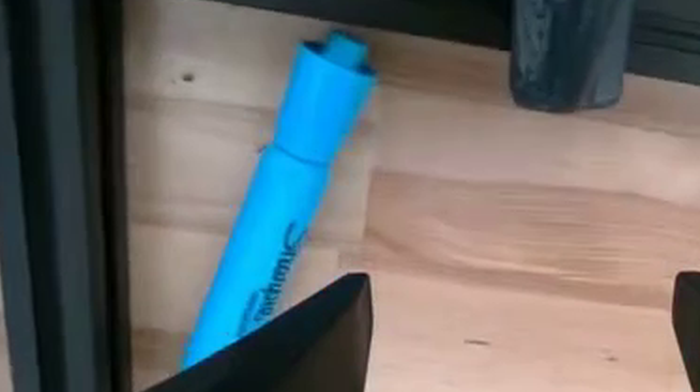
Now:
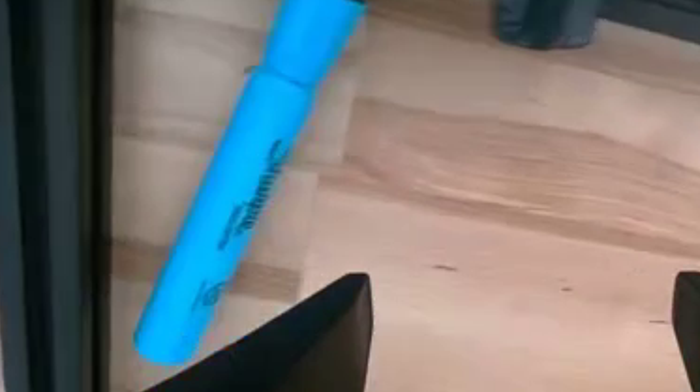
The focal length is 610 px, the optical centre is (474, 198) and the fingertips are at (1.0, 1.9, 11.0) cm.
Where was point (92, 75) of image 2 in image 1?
[102, 166]
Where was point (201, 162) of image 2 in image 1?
[218, 245]
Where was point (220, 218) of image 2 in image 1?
[238, 301]
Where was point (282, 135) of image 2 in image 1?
[297, 216]
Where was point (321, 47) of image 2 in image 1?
[332, 122]
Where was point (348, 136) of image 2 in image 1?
[368, 211]
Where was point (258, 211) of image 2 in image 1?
[276, 295]
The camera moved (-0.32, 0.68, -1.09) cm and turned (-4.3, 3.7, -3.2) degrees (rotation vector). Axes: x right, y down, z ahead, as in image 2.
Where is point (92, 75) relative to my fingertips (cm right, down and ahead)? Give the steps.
Same point in image 1: (102, 166)
Lens distortion: small
Without the rotation = (102, 166) rotated by (4.3, -3.7, 3.2) degrees = (46, 94)
Parallax in x = 46 - 92 = -46 px
Pixels from centre = 46 - 474 = -428 px
Depth = (focal length * move right - pixels from centre * move ahead) / parallax = (610 * (-0.32) - (-428) * (-1.09)) / (-46) = (-195.2 - 466.52) / (-46) = -661.72 / (-46) = 14.4 cm
Right of the camera = (x - centre x) * depth / focal length = (92 - 474) * 14.4 / 610 = -9.0 cm
Down from the camera = (y - centre y) * depth / focal length = (75 - 198) * 14.4 / 610 = -2.9 cm
Offset = (right, down, depth) - fingertips = (-9.0, -2.9, 14.4) - (1.0, 1.9, 11.0) = (-10.0, -4.8, 3.4) cm
Is that point where the fingertips would close? no
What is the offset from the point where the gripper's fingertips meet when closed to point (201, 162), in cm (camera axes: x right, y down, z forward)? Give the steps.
Same point in image 1: (218, 245)
Lens distortion: small
Without the rotation = (218, 245) rotated by (4.3, -3.7, 3.2) degrees = (170, 184)
Parallax in x = 170 - 201 = -31 px
Pixels from centre = 170 - 474 = -304 px
Depth = (focal length * move right - pixels from centre * move ahead) / parallax = (610 * (-0.32) - (-304) * (-1.09)) / (-31) = (-195.2 - 331.36) / (-31) = -526.56 / (-31) = 17.0 cm
Right of the camera = (x - centre x) * depth / focal length = (201 - 474) * 17.0 / 610 = -7.6 cm
Down from the camera = (y - centre y) * depth / focal length = (162 - 198) * 17.0 / 610 = -1.0 cm
Offset = (right, down, depth) - fingertips = (-7.6, -1.0, 17.0) - (1.0, 1.9, 11.0) = (-8.6, -2.9, 6.0) cm
Is that point where the fingertips would close? no
